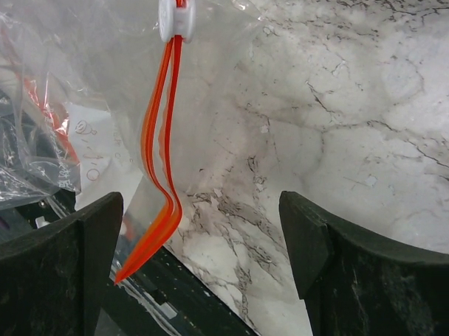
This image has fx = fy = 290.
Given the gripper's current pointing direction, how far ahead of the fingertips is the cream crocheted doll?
No cream crocheted doll in view, so I can't say.
